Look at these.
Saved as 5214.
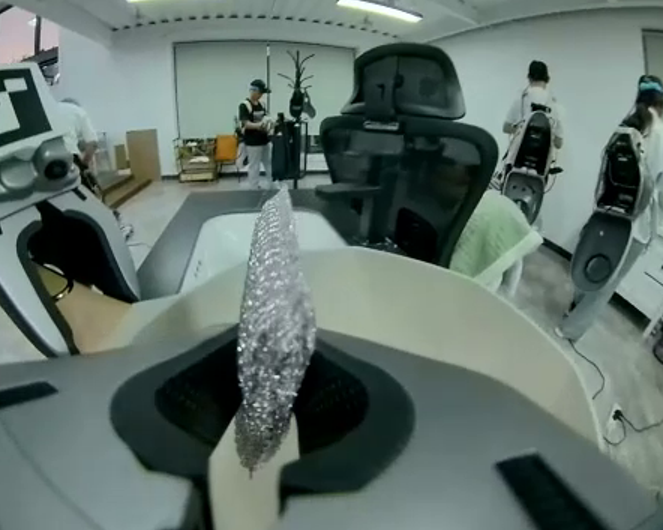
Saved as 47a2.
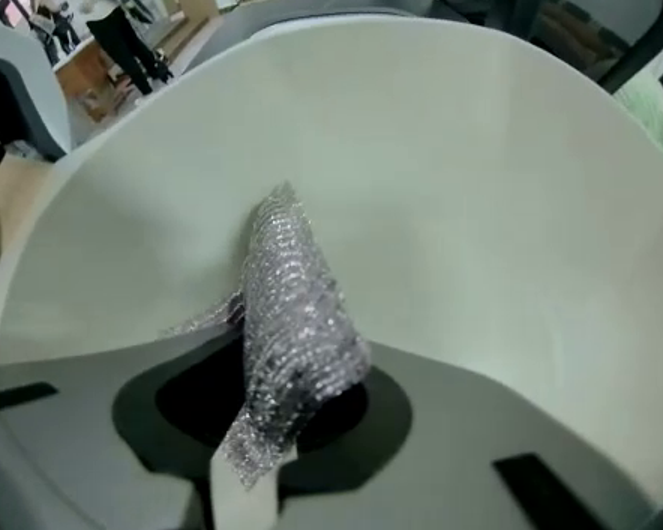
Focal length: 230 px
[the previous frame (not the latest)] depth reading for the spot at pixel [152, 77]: 2.10 metres
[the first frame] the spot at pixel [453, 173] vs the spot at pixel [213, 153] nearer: The spot at pixel [453, 173]
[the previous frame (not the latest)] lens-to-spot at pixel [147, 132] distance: 2.54 metres
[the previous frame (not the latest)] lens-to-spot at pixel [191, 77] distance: 2.43 metres
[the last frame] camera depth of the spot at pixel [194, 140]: 0.07 metres
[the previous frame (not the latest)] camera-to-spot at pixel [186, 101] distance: 2.64 metres
